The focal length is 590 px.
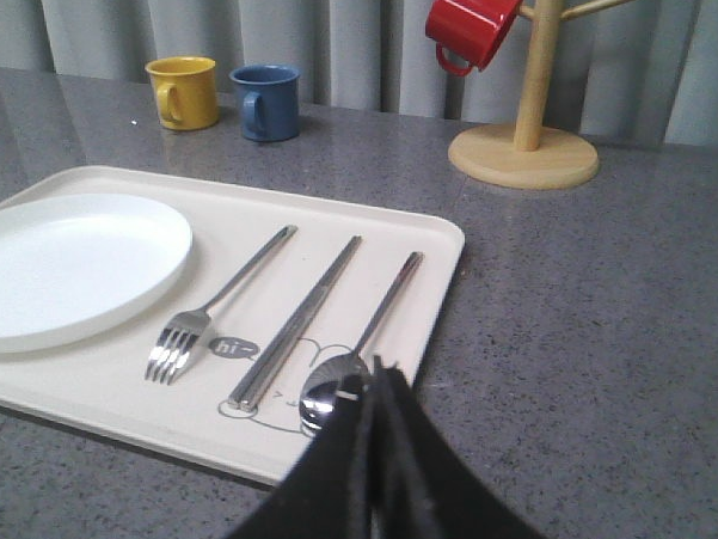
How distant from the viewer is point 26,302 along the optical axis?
39.2cm

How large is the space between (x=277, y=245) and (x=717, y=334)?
1.004 feet

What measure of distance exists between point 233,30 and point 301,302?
53.4cm

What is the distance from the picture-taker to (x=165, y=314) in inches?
15.13

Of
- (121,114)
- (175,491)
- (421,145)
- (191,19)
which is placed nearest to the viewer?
(175,491)

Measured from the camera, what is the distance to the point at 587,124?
26.57 inches

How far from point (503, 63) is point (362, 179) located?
0.792 feet

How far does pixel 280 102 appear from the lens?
62.9 cm

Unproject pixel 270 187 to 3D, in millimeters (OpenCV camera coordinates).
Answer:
(-83, -77, 551)

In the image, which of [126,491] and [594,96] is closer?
[126,491]

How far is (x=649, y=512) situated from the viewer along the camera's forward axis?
0.268 metres

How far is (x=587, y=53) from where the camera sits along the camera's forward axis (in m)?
0.648

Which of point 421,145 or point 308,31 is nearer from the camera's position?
point 421,145

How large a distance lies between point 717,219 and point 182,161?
496mm

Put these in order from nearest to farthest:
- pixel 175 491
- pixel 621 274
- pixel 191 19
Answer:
pixel 175 491
pixel 621 274
pixel 191 19

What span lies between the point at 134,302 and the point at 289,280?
0.340 feet

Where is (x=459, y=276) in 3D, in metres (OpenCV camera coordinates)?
(0.073, 0.005, 0.427)

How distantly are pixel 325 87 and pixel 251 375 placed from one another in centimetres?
52.7

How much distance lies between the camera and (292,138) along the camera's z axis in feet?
2.158

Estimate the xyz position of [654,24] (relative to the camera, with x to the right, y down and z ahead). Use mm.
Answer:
(307, -255, 609)

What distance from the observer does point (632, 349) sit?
36.0 centimetres

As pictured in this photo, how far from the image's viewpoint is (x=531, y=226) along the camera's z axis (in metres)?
0.488

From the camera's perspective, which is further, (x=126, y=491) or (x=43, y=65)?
(x=43, y=65)
